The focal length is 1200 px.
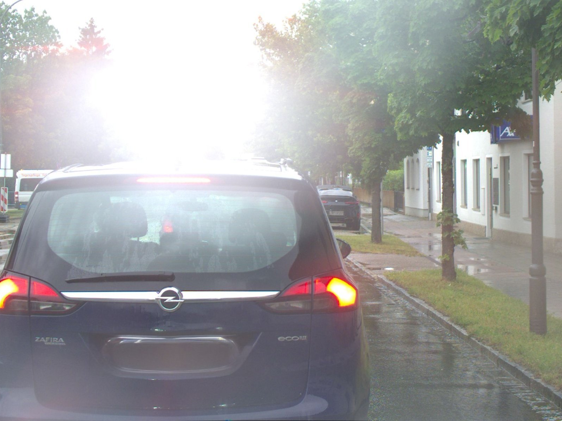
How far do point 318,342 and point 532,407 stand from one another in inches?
144

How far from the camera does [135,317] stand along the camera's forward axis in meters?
5.03

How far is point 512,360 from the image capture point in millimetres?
10194

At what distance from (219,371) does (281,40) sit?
52.7 meters

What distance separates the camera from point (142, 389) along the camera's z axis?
16.3 feet

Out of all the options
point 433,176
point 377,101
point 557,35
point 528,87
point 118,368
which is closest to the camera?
point 118,368

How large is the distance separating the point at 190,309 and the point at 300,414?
64 cm

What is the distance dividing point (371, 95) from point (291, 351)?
24301 millimetres

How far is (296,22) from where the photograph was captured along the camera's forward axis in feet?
185

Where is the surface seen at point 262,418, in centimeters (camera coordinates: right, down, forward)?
(-8, 86, 501)

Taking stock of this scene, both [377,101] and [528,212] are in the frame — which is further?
[377,101]

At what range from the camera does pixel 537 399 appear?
8790 mm

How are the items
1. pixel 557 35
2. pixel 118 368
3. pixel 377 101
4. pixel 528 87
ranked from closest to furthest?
pixel 118 368, pixel 557 35, pixel 528 87, pixel 377 101

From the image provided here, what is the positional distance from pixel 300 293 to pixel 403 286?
13065mm

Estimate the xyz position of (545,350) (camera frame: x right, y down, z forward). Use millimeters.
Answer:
(2288, 1202, 10428)

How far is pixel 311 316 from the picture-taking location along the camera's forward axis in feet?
16.8

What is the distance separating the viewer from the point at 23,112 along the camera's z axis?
57.3 meters

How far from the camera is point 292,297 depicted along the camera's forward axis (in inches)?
199

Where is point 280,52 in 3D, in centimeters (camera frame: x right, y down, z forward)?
(0, -787, 6039)

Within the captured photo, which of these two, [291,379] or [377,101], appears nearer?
[291,379]

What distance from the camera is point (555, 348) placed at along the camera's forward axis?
416 inches

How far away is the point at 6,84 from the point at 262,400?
55136mm

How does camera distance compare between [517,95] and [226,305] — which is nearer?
[226,305]
